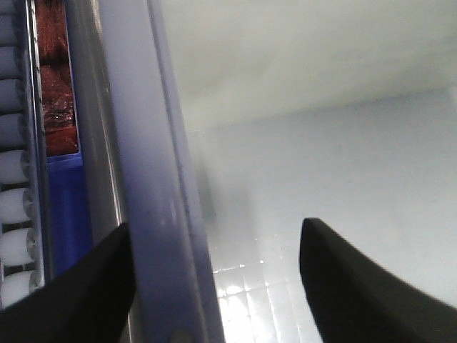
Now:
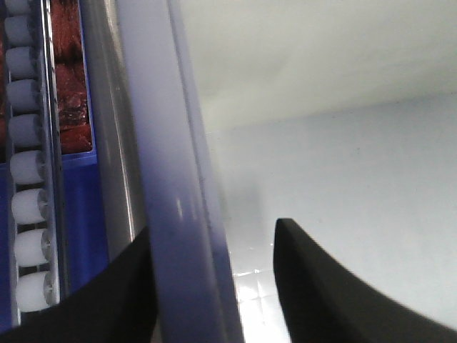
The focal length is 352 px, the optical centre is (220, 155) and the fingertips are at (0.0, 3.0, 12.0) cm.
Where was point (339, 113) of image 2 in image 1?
[321, 111]
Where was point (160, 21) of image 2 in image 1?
[140, 19]
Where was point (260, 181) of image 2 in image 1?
[245, 179]
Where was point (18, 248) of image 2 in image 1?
[3, 247]
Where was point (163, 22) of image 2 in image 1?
[142, 20]
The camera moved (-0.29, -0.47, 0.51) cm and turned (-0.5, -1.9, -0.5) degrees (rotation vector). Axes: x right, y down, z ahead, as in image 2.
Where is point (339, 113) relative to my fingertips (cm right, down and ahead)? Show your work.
Match in image 1: (321, 111)
Lens distortion: small
Corrected for the turn = (321, 111) rotated by (0.5, 1.9, 0.5) degrees = (334, 108)
Parallax in x = 334 - 339 = -5 px, too small to triangulate
Depth ≈ 32.4 cm
Right of the camera = (x - centre x) × depth / focal length = (339 - 220) × 32.4 / 352 = 11.0 cm
Down from the camera = (y - centre y) × depth / focal length = (113 - 155) × 32.4 / 352 = -3.9 cm
From the fingertips = (right, down, depth) - fingertips = (11.0, -3.9, 32.4) - (0.0, 3.0, 12.0) = (11.0, -6.9, 20.4) cm
If I closed now, would that point be between the fingertips? no
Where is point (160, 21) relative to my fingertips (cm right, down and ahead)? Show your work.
Match in image 1: (140, 19)
Lens distortion: small
Corrected for the turn = (140, 19) rotated by (0.5, 1.9, 0.5) degrees = (153, 16)
Parallax in x = 153 - 160 = -7 px, too small to triangulate
Depth ≈ 10.2 cm
Right of the camera = (x - centre x) × depth / focal length = (160 - 220) × 10.2 / 352 = -1.7 cm
Down from the camera = (y - centre y) × depth / focal length = (21 - 155) × 10.2 / 352 = -3.9 cm
From the fingertips = (right, down, depth) - fingertips = (-1.7, -3.9, 10.2) - (0.0, 3.0, 12.0) = (-1.7, -6.9, -1.8) cm
If I closed now, would that point be between the fingertips? no
